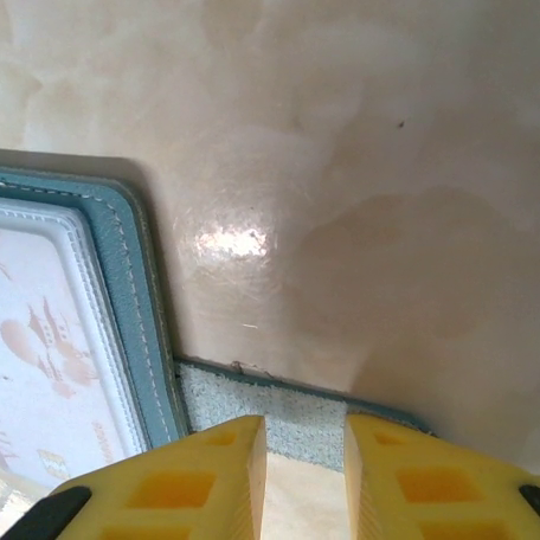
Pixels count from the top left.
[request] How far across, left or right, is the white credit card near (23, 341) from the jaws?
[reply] left 62 mm
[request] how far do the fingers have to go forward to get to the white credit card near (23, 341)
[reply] 15 mm
